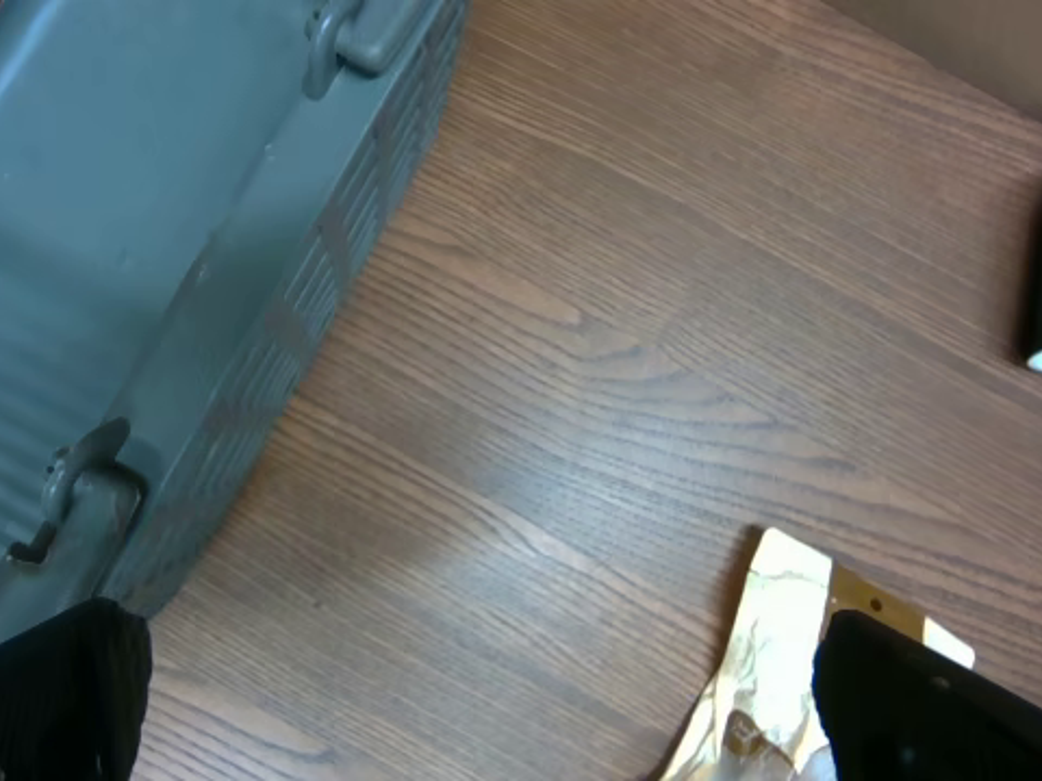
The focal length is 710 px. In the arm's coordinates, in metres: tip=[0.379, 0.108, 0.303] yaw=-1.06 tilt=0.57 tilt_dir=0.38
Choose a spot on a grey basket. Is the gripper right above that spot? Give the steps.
Grey basket: pixel (94, 176)
Going straight down, the gripper lands at: (429, 508)
Gap right in the image ~ -0.192 m
Gap up in the image ~ 0.185 m
Image right, in the arm's axes = (cos(yaw), sin(yaw)) = (cos(-1.06), sin(-1.06)) = (0.489, -0.872)
Image up, in the arm's axes = (-sin(yaw), cos(yaw)) = (0.872, 0.489)
Move = gap right * image right + gap up * image up = -0.192 * (0.489, -0.872) + 0.185 * (0.872, 0.489) = (0.067, 0.258) m
New position = tip + move = (0.379, 0.108) + (0.067, 0.258) = (0.446, 0.366) m
Length of the move = sqrt(0.067**2 + 0.258**2) = 0.267 m
Lined up (within 0.02 m)? 0.267 >= 0.02, so no
